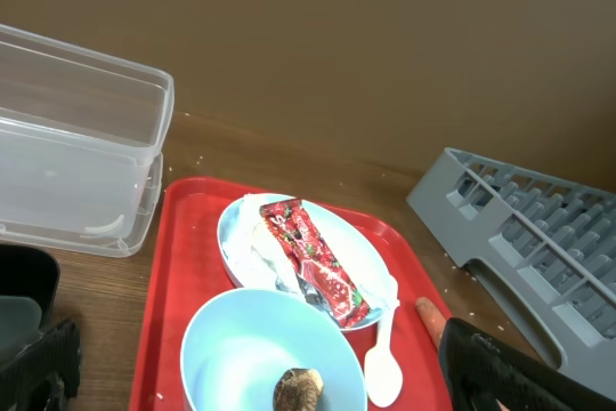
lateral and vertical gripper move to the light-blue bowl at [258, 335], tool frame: left 0.1 inches; down 5.6 inches
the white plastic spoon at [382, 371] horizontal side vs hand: right
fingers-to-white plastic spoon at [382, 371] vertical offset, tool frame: down 7.0 inches
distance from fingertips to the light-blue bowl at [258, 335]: 7.9 inches
